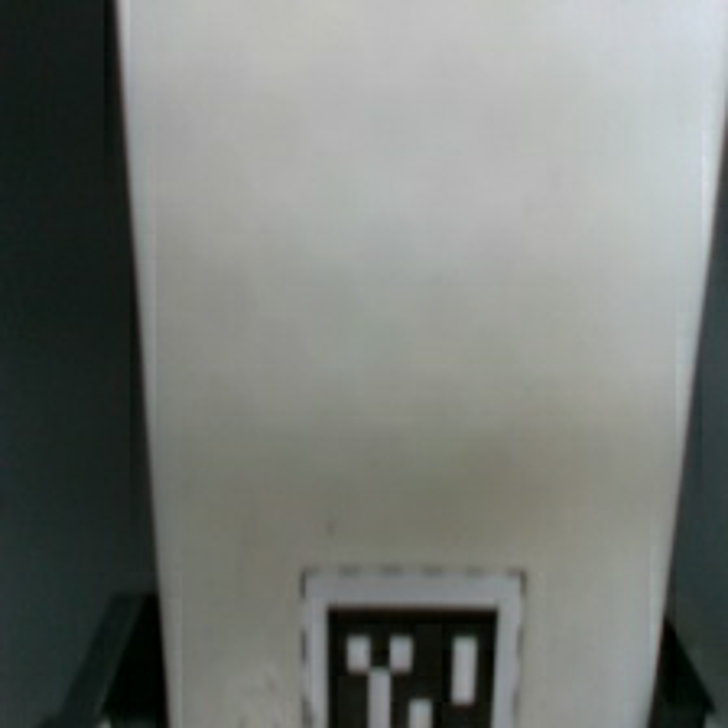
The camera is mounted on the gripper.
Is the spot at <17, 628> at less than 0.068 m from the camera? Answer: no
Give the depth of the spot at <11, 528> relative to the camera. Report lengths in metres. Answer: 0.141
Please determine how far apart the spot at <8, 492> and the spot at <11, 528> are. Report lengths in metres. Answer: 0.006
The spot at <14, 573> to the spot at <17, 628>, how far in metres? Answer: 0.010
Give me the range from the camera to the spot at <8, 492>. Report lengths in metres. Answer: 0.140
